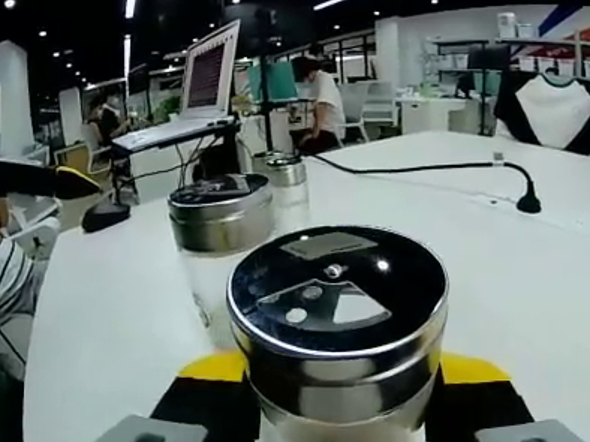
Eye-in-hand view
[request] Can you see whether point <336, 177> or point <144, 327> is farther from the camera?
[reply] point <336, 177>
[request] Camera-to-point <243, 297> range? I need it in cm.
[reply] 7.4
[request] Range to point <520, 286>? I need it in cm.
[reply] 21.6
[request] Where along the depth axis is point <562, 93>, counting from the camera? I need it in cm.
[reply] 75.6
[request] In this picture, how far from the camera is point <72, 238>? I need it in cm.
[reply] 44.6
